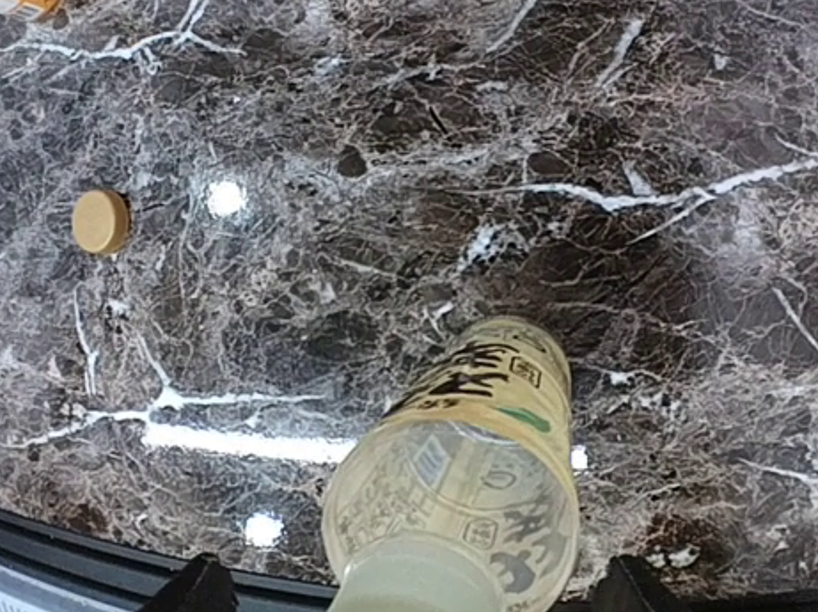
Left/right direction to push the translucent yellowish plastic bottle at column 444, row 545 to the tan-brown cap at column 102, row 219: left.
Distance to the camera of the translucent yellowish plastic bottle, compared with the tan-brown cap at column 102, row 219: closer.
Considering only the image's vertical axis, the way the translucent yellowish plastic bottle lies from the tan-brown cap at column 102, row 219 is down.
